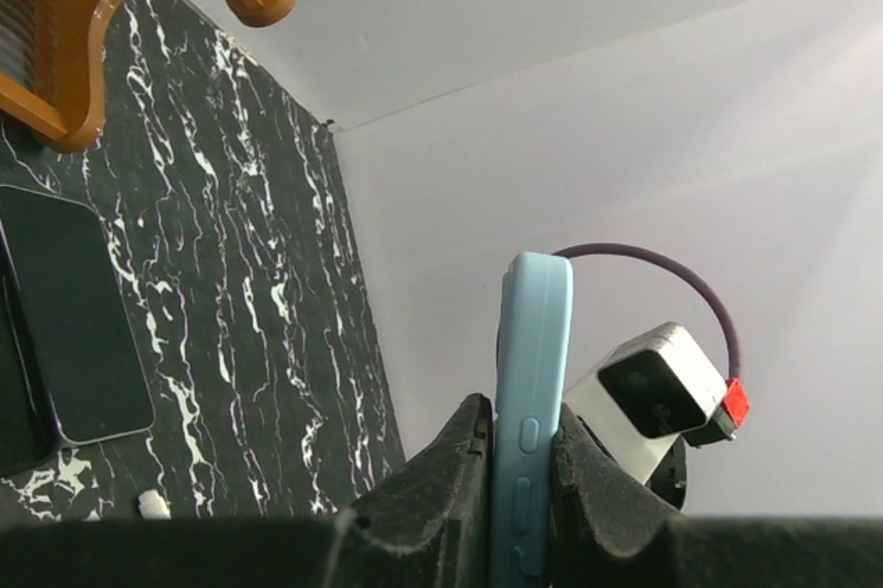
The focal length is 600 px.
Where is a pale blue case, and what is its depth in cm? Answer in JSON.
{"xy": [537, 281], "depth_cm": 11.5}
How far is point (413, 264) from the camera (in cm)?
87.4
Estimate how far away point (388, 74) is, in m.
0.808
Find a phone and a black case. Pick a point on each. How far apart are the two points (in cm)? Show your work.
Phone: pixel (61, 278), depth ≈ 34.0 cm
Black case: pixel (0, 441), depth ≈ 28.5 cm
Offset across the image ≈ 8.5 cm
Depth offset = 34.0 − 28.5 = 5.5 cm
Distance = √(offset across the image² + depth offset²) = √(8.5² + 5.5²) = 10.1 cm
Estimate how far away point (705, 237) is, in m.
0.805
